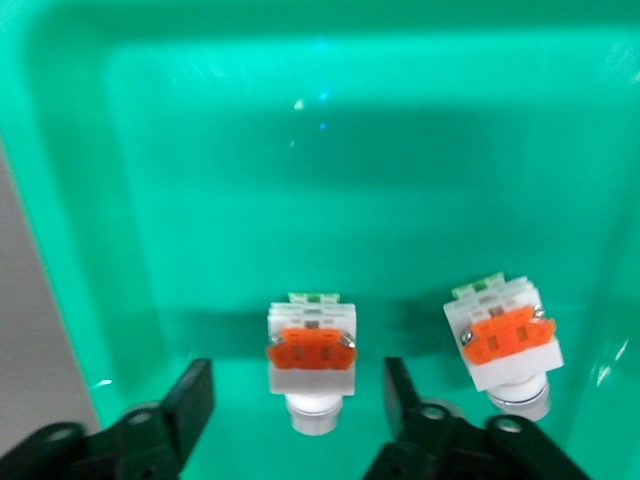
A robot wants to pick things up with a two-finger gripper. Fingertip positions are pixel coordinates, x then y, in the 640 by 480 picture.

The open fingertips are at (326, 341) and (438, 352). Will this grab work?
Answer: No

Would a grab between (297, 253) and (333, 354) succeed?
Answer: No

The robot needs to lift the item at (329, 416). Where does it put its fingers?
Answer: [[253, 353], [375, 355]]

